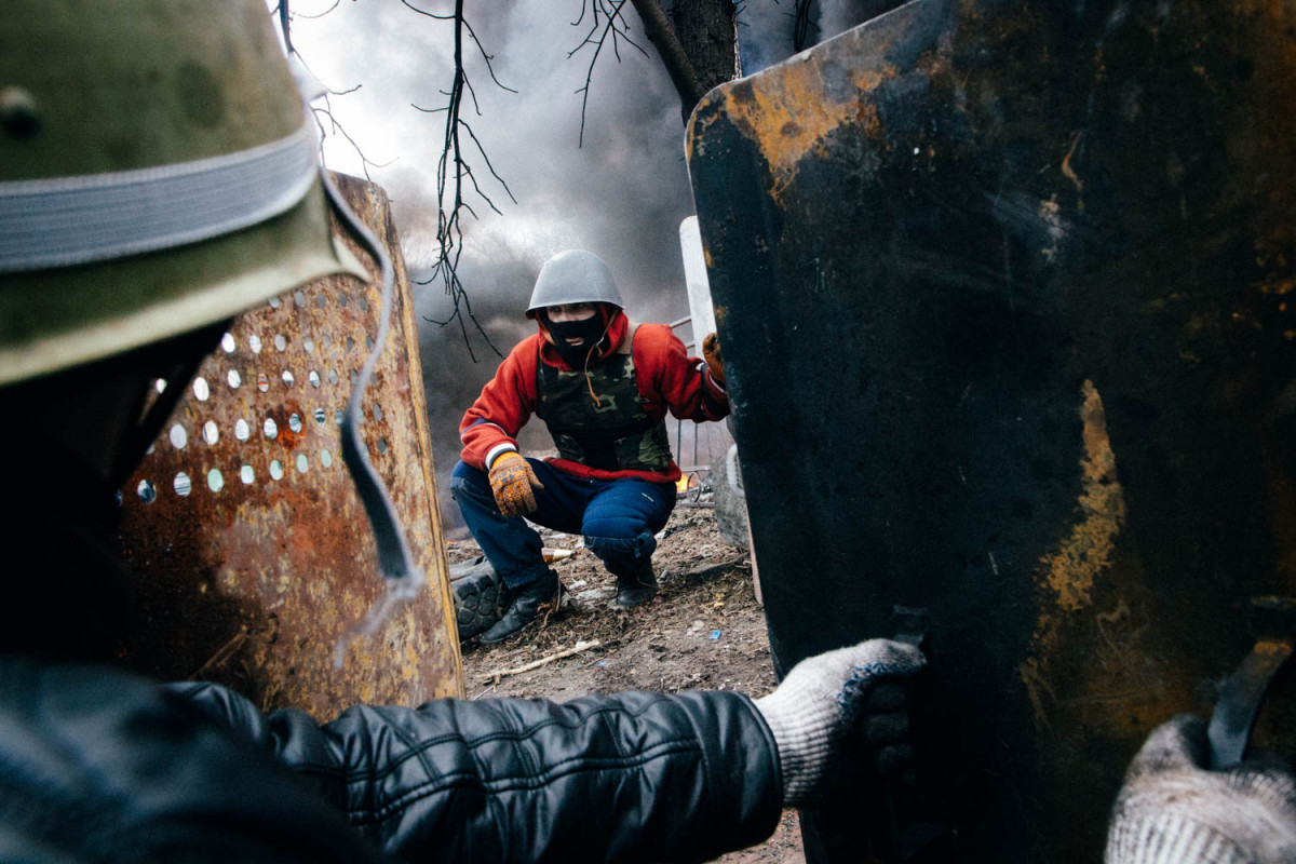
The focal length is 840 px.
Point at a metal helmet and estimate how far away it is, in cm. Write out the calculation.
Position in the image: (572, 281)
Edge pixels: (531, 291), (615, 280)
Span in the image = √((615 − 531)² + (291 − 280)²) = 85 px
Actual span ≈ 23.7 cm
Distance from the camera = focal length × actual span ÷ span in the image = 840 × 23.7 ÷ 85 = 234.2 cm
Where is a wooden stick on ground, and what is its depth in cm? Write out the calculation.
Position in the image: (540, 661)
Edge pixels: (481, 679), (602, 643)
Span in the image = √((602 − 481)² + (679 − 643)²) = 126 px
Actual span ≈ 33.5 cm
Distance from the camera = focal length × actual span ÷ span in the image = 840 × 33.5 ÷ 126 = 223.3 cm
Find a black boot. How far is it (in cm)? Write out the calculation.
Position in the image: (525, 608)
Edge pixels: (484, 643), (557, 578)
Span in the image = √((557 − 484)² + (643 − 578)²) = 98 px
Actual span ≈ 29.2 cm
Distance from the camera = focal length × actual span ÷ span in the image = 840 × 29.2 ÷ 98 = 250.3 cm
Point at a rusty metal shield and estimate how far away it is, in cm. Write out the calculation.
Position in the image: (292, 507)
Edge pixels: (265, 709), (338, 176)
Span in the image = √((338 − 265)² + (709 − 176)²) = 538 px
Actual span ≈ 72.1 cm
Distance from the camera = focal length × actual span ÷ span in the image = 840 × 72.1 ÷ 538 = 112.6 cm
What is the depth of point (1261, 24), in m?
0.804
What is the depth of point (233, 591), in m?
1.052
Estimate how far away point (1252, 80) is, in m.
0.809
